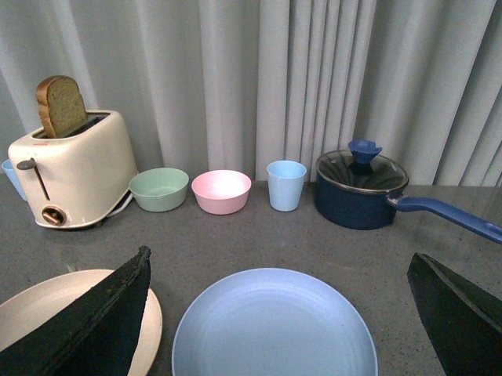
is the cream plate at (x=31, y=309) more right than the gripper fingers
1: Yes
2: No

2: No

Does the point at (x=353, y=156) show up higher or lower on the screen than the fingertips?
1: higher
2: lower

1: higher

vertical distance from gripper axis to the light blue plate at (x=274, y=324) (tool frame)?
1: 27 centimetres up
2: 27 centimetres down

2: 27 centimetres down

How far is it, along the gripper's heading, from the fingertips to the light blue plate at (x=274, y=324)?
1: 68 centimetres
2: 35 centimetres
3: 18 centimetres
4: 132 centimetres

3: 18 centimetres

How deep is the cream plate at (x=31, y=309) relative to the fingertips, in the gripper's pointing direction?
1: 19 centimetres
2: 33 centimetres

1: 19 centimetres

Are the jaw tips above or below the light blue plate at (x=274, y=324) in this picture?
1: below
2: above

2: above

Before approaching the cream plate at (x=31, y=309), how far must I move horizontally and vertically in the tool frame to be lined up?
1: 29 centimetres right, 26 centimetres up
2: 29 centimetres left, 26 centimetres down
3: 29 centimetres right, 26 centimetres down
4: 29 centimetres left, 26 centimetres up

2: 29 centimetres left, 26 centimetres down

